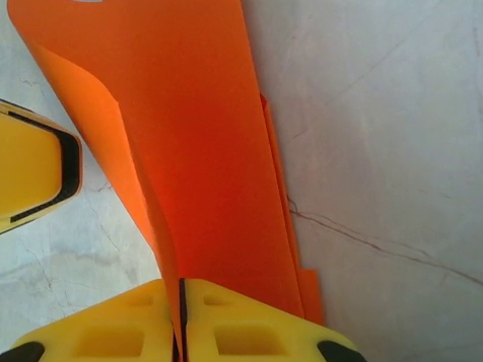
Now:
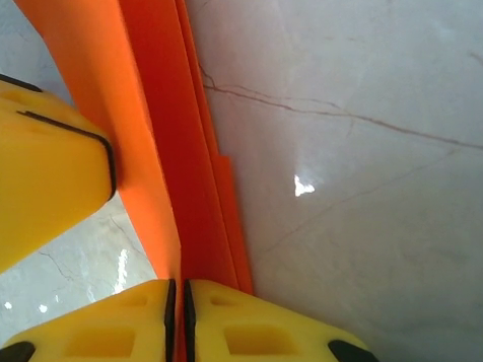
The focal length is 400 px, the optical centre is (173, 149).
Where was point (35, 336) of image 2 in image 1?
on the gripper
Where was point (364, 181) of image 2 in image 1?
[457, 335]
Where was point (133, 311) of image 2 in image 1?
on the gripper
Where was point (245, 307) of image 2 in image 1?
on the gripper
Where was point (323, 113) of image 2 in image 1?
[413, 258]
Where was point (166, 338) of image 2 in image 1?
on the gripper
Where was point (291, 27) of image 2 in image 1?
[384, 174]
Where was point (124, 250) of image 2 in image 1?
hidden
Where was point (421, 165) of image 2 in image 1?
out of view
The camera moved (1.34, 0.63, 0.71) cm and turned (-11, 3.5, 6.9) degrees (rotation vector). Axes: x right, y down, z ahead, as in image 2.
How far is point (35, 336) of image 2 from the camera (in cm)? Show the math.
Match in image 1: it moves with the camera, so can't triangulate
Depth: about 6.5 cm
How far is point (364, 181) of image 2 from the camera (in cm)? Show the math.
Match in image 1: (457, 335)
Lens distortion: small
With the camera's turn undone = (457, 335) rotated by (11, -3.5, -6.9) degrees = (421, 213)
Disparity in x = 421 - 364 = 57 px
Pixels from centre = 421 - 173 = 248 px
Depth = (focal length * move right - pixels from centre * move ahead) / disparity = (400 * 1.34 - 248 * 0.71) / 57 = (536 - 176.08) / 57 = 359.92 / 57 = 6.3 cm
